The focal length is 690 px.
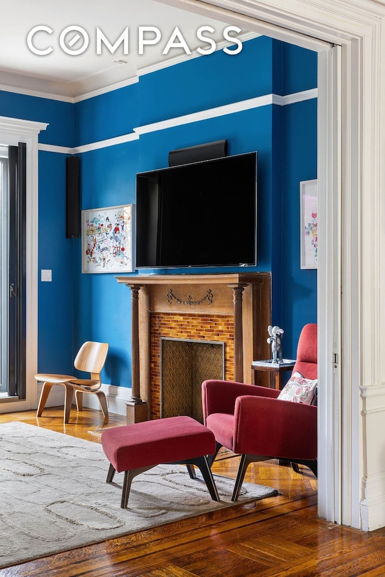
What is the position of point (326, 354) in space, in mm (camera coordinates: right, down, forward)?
(651, 320, 3348)

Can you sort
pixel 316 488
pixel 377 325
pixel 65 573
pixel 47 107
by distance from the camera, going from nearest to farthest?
1. pixel 65 573
2. pixel 377 325
3. pixel 316 488
4. pixel 47 107

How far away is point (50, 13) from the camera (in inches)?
200

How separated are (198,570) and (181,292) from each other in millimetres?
3004

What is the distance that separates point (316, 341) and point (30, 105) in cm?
398

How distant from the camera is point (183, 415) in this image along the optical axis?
19.4 feet

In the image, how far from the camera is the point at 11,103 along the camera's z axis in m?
6.62

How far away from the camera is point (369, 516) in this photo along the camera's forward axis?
322 centimetres

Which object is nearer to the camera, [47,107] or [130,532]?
[130,532]

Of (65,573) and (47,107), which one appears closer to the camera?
(65,573)

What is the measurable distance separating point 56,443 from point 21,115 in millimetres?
3296

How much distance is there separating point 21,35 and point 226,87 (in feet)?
5.62

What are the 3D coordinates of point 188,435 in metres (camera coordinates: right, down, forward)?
(-0.02, 0.78, 3.64)

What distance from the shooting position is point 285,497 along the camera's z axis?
381 cm

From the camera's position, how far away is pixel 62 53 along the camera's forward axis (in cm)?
591

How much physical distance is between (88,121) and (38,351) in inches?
92.8

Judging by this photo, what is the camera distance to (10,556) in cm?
295

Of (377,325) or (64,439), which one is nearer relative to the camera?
(377,325)

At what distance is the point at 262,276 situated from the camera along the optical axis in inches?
197

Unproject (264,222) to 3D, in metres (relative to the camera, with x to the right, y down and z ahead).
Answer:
(0.53, -0.48, 5.05)

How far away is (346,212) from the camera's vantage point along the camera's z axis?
10.7 feet

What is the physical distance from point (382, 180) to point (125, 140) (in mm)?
3602

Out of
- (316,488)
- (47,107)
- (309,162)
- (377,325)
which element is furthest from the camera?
(47,107)
